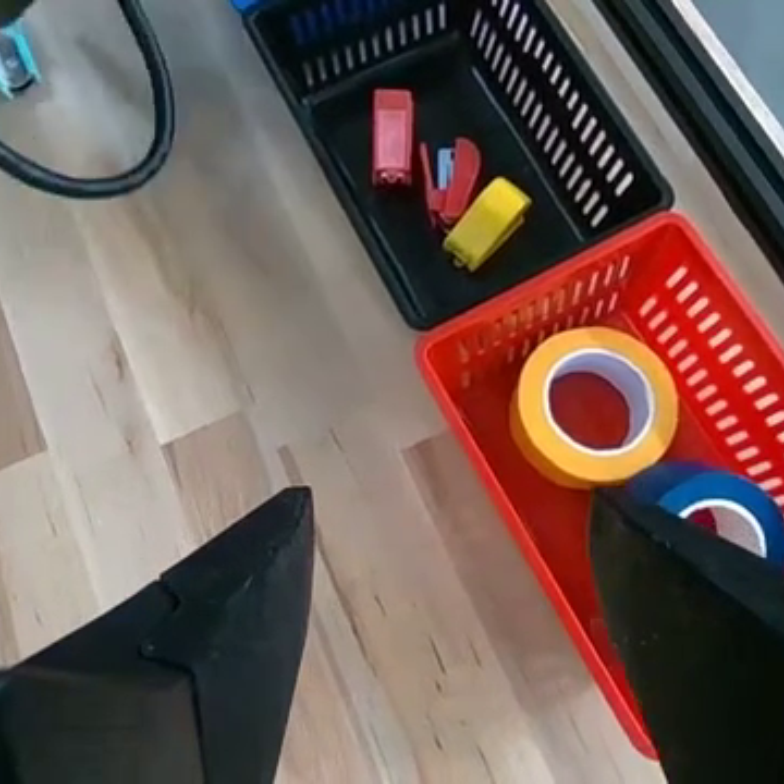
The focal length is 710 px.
If you reflected this image in a mirror held along its bottom edge, would the reflection show the blue tape roll near (719, 506) to the right or left of the yellow tape roll near (593, 410)?
=> right
If image x increased to the left instead, would the x of the blue tape roll near (719, 506) minus the x of the yellow tape roll near (593, 410) be negative or positive?
=> negative
Is the left half of the image free of the part of the black basket near (558, 131)?
=> yes
If the black basket near (558, 131) were slid straight up to the top edge of the photo, would it still be in the right half?
=> yes
